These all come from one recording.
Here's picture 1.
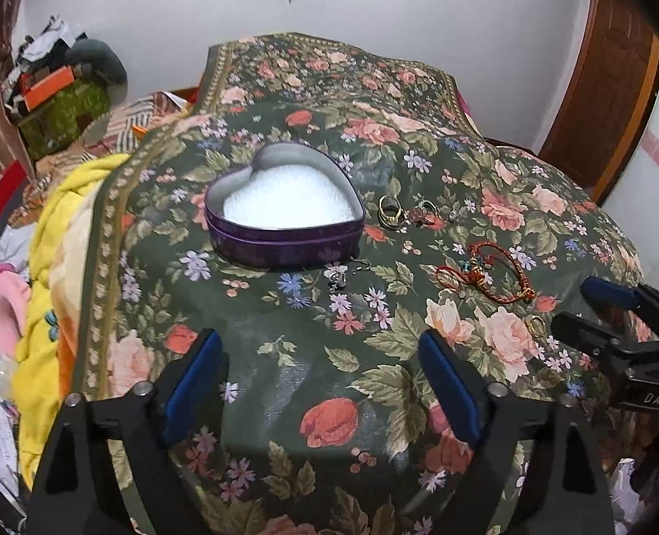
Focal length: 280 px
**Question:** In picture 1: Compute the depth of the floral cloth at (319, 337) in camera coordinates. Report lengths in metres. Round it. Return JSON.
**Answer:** {"value_m": 0.14}

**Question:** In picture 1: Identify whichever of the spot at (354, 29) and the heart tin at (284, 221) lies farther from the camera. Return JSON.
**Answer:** {"value": "spot at (354, 29)"}

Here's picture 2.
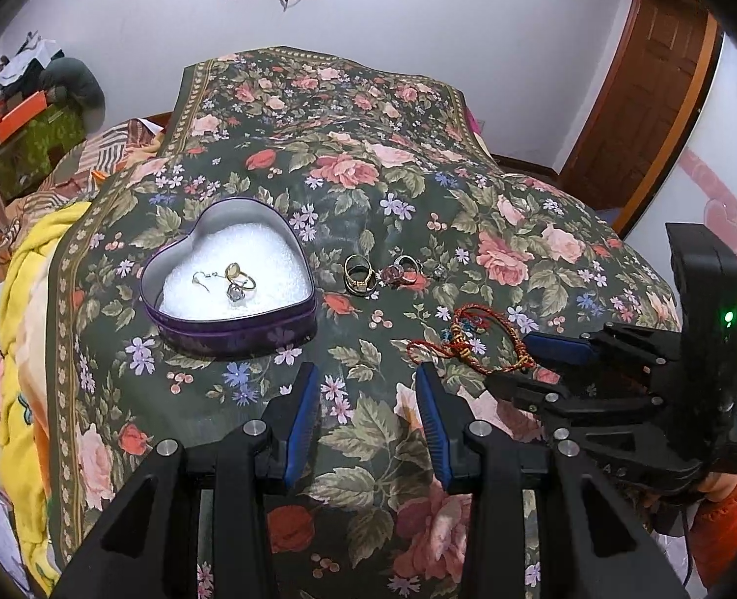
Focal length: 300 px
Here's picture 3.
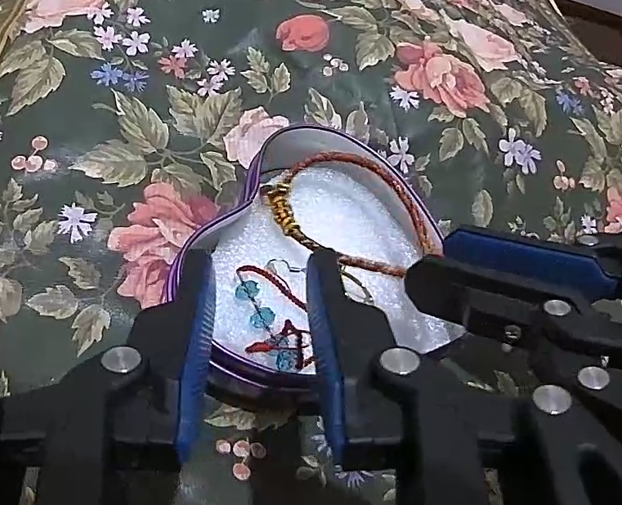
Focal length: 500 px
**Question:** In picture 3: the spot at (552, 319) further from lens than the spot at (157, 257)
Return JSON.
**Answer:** {"value": false}

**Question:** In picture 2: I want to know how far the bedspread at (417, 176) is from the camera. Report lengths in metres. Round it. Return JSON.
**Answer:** {"value_m": 0.26}

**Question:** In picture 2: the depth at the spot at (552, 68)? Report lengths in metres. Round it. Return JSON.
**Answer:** {"value_m": 1.20}

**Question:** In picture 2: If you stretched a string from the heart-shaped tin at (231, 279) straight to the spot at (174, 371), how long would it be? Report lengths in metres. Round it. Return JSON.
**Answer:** {"value_m": 0.06}

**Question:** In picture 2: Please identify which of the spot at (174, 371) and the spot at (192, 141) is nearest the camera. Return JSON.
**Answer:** {"value": "spot at (174, 371)"}

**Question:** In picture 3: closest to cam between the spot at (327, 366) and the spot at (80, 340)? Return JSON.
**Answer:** {"value": "spot at (327, 366)"}

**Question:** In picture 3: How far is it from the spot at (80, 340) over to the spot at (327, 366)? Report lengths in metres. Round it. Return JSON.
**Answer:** {"value_m": 0.10}

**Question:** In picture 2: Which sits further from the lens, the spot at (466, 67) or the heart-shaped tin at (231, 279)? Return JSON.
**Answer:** {"value": "spot at (466, 67)"}

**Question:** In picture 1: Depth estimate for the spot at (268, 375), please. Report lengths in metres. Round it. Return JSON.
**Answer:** {"value_m": 0.12}

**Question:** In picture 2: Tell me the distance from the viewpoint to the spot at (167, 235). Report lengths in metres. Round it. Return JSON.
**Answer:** {"value_m": 0.19}

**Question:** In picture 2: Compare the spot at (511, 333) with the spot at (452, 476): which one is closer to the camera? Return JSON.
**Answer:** {"value": "spot at (452, 476)"}

